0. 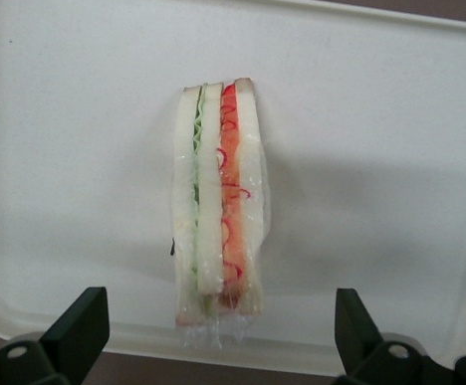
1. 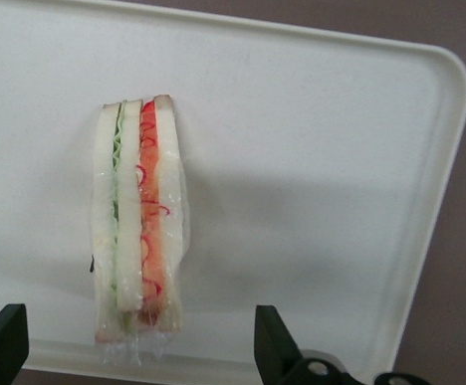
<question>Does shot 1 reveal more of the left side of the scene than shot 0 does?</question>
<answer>No</answer>
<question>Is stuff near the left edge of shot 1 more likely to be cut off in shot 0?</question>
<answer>No</answer>
